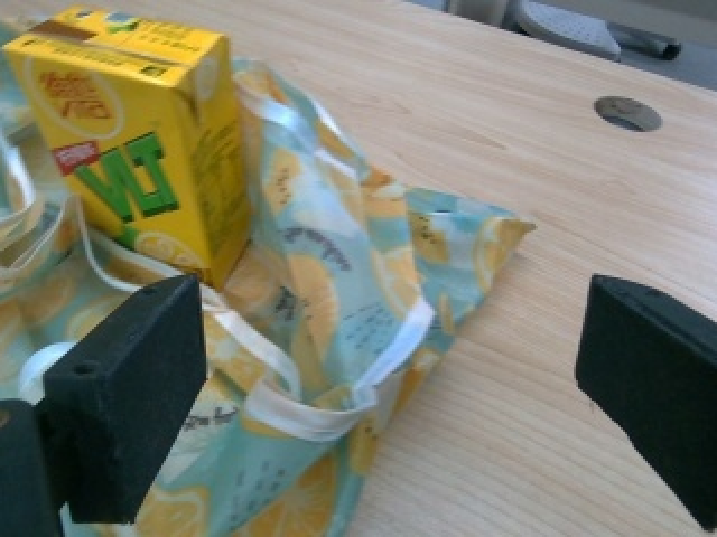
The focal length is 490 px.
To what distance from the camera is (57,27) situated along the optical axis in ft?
0.551

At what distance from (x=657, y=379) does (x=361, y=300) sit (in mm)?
99

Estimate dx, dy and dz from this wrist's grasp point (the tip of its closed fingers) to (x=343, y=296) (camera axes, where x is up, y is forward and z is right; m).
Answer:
(-0.003, 0.052, -0.012)

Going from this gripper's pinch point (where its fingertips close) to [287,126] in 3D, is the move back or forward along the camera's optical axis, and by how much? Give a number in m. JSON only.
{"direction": "forward", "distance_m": 0.069}

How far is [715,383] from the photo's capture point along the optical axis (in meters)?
0.068

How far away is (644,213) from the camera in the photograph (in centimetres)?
29.3

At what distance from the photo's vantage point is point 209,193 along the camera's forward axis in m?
0.189

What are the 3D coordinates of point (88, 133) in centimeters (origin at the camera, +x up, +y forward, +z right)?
(5.0, 17.5, -9.9)

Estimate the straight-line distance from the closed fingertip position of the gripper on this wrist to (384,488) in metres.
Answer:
0.096

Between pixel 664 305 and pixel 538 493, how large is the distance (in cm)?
12.4

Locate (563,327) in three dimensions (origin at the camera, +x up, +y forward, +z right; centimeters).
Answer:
(-2.8, 23.0, 9.6)

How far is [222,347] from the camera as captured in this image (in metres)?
0.188

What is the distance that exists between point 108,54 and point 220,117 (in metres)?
0.040

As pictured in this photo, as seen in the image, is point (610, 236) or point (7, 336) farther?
point (610, 236)

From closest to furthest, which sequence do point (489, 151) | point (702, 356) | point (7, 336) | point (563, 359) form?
point (702, 356)
point (7, 336)
point (563, 359)
point (489, 151)

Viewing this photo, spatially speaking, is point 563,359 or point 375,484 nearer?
point 375,484

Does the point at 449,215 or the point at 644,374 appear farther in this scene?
the point at 449,215

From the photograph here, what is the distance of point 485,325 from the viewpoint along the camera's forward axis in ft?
0.748

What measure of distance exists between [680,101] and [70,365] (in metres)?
0.462

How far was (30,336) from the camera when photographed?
19.4 centimetres

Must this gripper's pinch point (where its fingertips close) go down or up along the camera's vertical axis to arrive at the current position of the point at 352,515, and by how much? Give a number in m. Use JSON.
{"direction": "down", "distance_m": 0.079}

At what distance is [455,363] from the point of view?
0.698ft

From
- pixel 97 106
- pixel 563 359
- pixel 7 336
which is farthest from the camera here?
pixel 563 359

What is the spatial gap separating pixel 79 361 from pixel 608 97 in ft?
1.388

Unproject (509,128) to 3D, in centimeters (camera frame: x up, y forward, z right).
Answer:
(9.9, 34.4, 10.6)

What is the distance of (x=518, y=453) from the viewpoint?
7.41 inches

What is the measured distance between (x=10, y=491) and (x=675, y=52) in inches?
82.38
